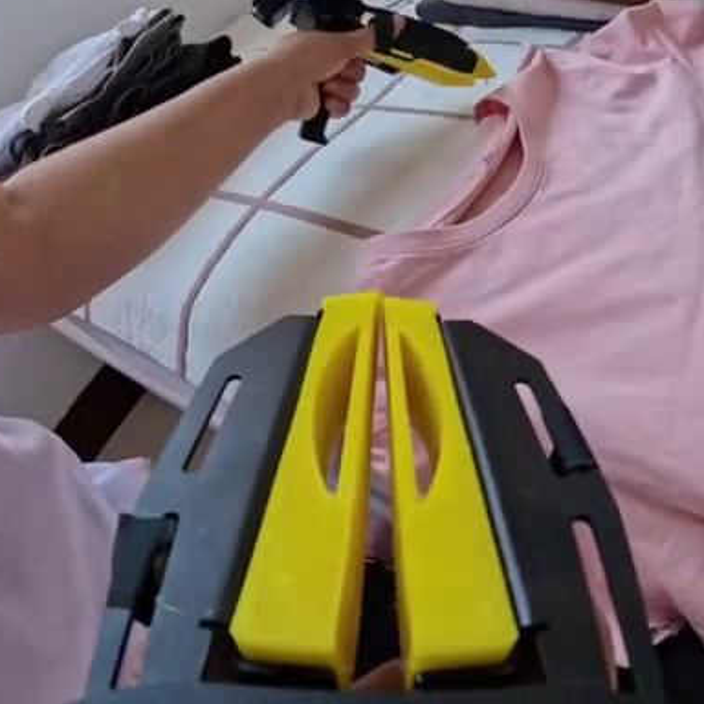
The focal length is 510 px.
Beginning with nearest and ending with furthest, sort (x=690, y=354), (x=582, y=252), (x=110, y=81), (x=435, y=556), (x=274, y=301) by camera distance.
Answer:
1. (x=435, y=556)
2. (x=690, y=354)
3. (x=582, y=252)
4. (x=274, y=301)
5. (x=110, y=81)

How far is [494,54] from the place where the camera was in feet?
1.998

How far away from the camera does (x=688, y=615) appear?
0.229m

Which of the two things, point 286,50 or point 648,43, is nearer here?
point 286,50

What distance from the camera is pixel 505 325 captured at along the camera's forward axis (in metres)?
0.343

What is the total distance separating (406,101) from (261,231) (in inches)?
10.27

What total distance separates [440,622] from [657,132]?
0.506m

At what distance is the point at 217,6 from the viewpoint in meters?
1.138

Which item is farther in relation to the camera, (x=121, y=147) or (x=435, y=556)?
(x=121, y=147)

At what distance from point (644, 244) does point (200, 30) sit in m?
1.229

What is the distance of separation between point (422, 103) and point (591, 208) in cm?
28.9

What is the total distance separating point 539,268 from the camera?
0.359m

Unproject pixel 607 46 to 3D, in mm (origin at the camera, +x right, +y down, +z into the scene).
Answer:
(296, -364, 502)

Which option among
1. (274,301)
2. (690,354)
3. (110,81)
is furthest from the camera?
(110,81)

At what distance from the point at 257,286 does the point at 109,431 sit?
44.09 inches

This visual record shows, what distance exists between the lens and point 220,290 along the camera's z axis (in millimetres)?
480

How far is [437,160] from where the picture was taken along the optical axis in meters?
0.485

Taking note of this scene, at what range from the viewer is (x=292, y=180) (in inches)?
21.03

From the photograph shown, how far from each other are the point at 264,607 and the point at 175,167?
0.328 metres

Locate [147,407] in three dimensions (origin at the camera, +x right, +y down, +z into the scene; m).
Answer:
(-0.584, 0.155, 1.401)

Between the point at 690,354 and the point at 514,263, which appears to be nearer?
the point at 690,354

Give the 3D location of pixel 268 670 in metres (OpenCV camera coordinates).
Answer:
(-0.012, 0.042, 0.060)

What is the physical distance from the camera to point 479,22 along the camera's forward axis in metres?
0.680
